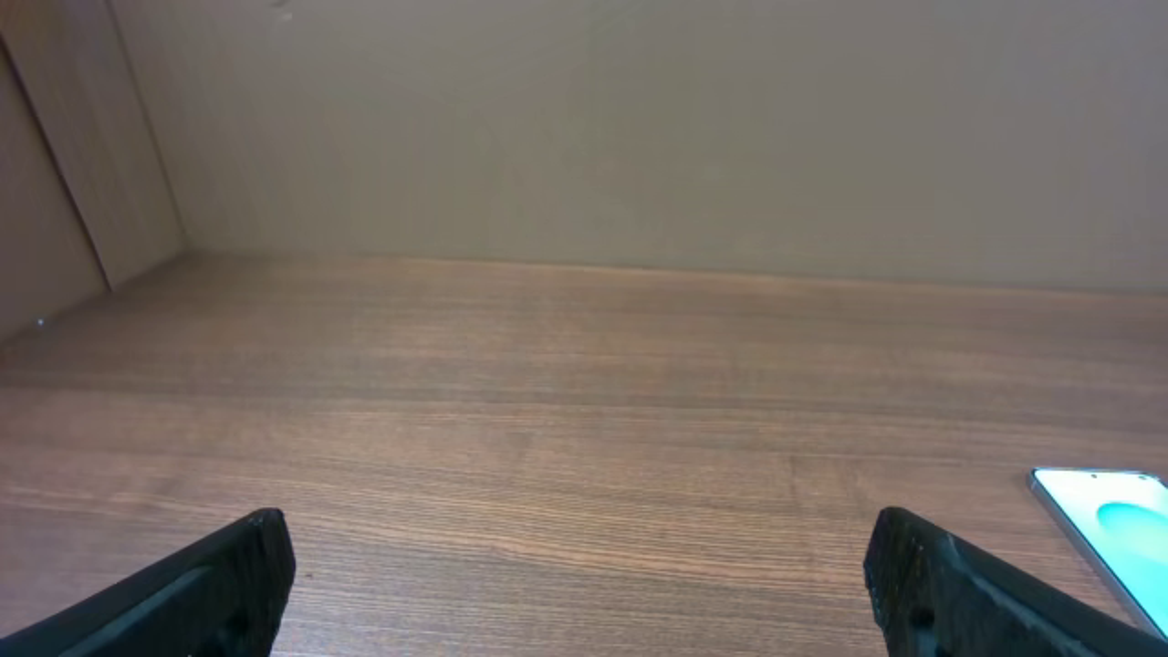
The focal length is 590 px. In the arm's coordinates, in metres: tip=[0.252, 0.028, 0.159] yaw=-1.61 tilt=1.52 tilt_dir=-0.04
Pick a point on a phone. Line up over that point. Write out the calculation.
Phone: at (1105, 502)
Going straight down, the gripper lands: below the image
Gap right in the image ≈ 0.291 m
Gap up in the image ≈ 0.173 m
Image right, in the arm's axes = (cos(yaw), sin(yaw)) = (cos(-1.61), sin(-1.61)) = (-0.039, -0.999)
Image up, in the arm's axes = (-sin(yaw), cos(yaw)) = (0.999, -0.039)
Move = gap right × image right + gap up × image up = 0.291 × (-0.039, -0.999) + 0.173 × (0.999, -0.039) = (0.161, -0.297) m
Target = tip + move = (0.252, 0.028) + (0.161, -0.297) = (0.413, -0.269) m
Length of the move = √(0.161² + (-0.297)²) = 0.338 m
Lined up before moving (within 0.02 m)? 0.338 ≥ 0.02, so no
